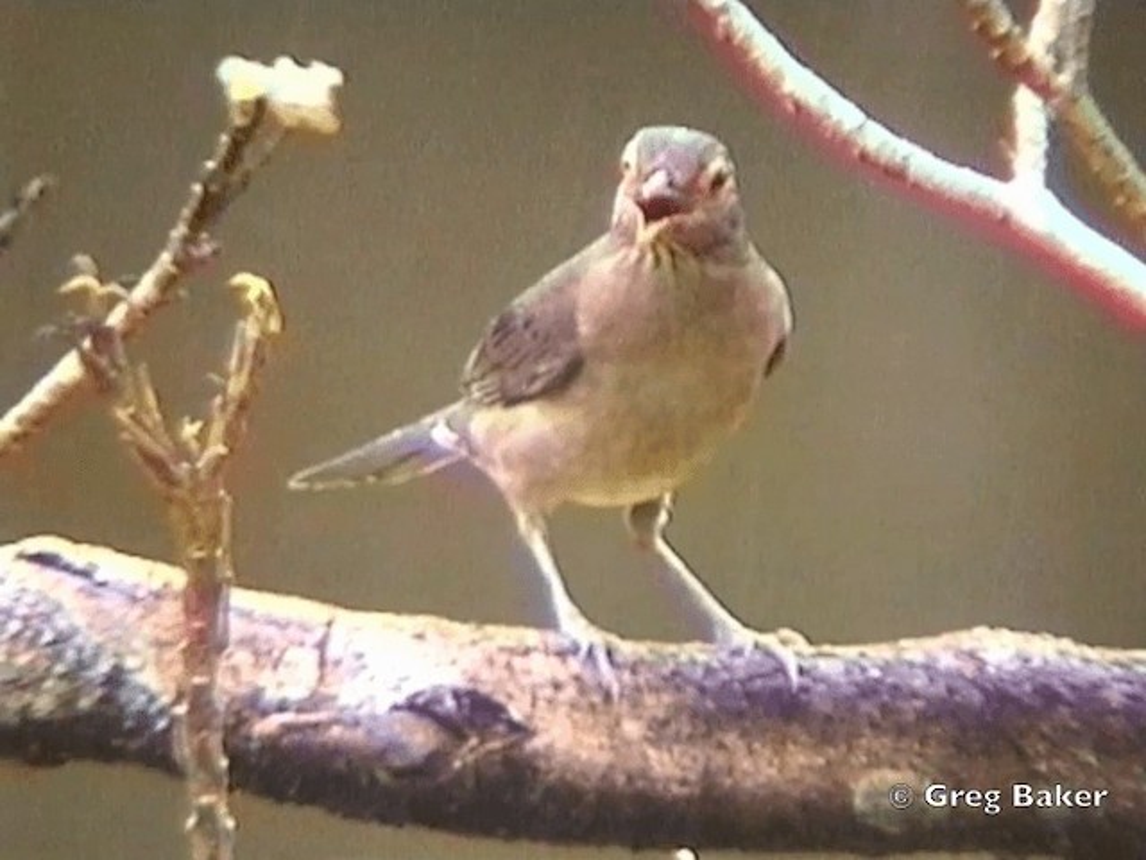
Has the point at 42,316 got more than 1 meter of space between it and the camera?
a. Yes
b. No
b.
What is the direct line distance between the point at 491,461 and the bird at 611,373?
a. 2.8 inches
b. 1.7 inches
b.
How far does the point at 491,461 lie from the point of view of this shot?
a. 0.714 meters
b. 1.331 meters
a.
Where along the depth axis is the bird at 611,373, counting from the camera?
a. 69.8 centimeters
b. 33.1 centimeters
a.
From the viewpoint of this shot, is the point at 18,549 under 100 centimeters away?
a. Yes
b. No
a.
